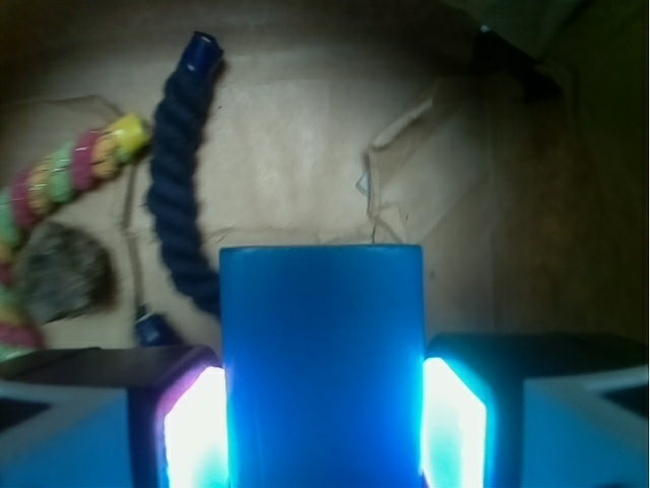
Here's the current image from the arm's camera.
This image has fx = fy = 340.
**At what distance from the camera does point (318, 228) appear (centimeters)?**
About 14.2 centimeters from the camera.

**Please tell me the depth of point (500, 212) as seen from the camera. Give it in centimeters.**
I'd estimate 14.2 centimeters.

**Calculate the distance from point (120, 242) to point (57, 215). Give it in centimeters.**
Just about 2.7 centimeters.

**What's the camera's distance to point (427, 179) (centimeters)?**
Estimated at 14.2 centimeters.

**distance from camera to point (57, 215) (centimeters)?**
12.9 centimeters.

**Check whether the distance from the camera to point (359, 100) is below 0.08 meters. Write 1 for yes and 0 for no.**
0

